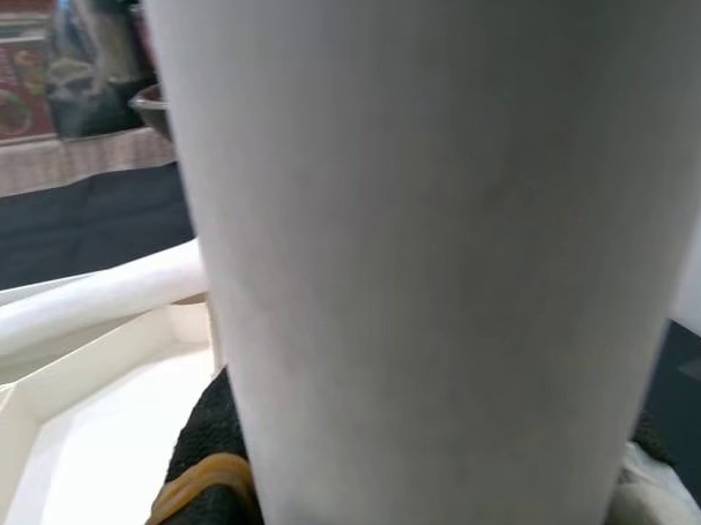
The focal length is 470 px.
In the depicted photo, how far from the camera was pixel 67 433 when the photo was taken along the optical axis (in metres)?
0.246

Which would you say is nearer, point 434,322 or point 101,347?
point 434,322

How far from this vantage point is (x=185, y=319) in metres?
0.295

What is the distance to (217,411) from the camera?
7.3 cm

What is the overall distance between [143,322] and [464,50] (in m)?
0.289

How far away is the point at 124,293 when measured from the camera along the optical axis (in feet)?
0.967

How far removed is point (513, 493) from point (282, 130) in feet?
0.176

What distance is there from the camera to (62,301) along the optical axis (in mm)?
292

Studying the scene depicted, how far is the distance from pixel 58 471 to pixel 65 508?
0.97 inches

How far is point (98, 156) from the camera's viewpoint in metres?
0.895

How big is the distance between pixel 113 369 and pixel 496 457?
270 mm

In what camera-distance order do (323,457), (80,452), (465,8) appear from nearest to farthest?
1. (465,8)
2. (323,457)
3. (80,452)

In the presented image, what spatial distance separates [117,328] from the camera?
279 millimetres

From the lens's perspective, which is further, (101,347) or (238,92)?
(101,347)

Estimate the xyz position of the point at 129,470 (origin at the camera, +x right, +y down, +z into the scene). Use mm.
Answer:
(-105, 99, 222)

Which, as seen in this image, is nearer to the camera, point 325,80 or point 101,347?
point 325,80

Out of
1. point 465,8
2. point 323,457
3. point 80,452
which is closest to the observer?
point 465,8

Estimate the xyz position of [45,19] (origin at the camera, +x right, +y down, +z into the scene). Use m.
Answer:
(-0.519, -0.415, 0.788)

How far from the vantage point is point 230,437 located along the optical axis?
0.230ft

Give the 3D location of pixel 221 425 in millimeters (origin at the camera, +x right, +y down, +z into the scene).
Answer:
(-20, 25, 71)

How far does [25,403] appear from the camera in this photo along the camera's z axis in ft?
0.810

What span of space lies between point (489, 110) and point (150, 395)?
0.268 m

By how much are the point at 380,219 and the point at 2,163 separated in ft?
3.402
